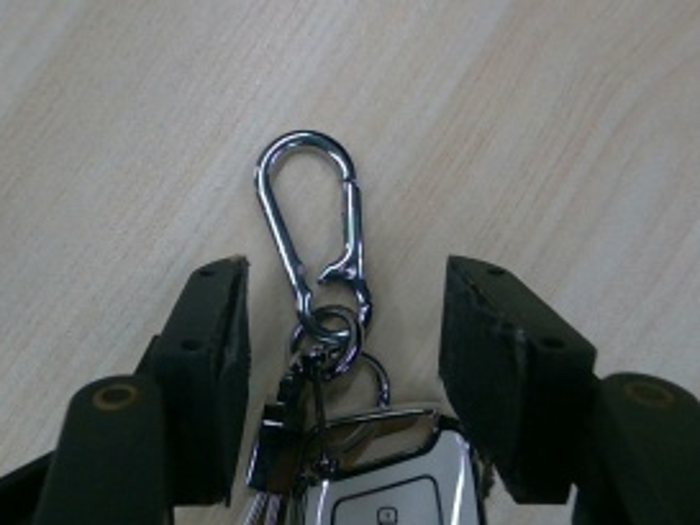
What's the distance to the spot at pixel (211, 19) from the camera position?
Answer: About 12.4 centimeters
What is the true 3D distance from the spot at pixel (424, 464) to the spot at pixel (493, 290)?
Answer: About 4.0 centimeters
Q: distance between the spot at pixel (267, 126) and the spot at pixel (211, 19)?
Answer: About 2.8 centimeters
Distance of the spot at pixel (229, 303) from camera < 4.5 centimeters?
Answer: Nope
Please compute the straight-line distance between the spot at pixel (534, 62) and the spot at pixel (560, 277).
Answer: About 4.9 centimeters
